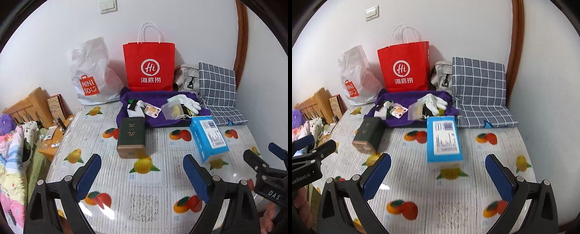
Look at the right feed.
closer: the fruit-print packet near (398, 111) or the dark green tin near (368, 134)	The dark green tin
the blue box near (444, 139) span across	9 centimetres
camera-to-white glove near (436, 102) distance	42 centimetres
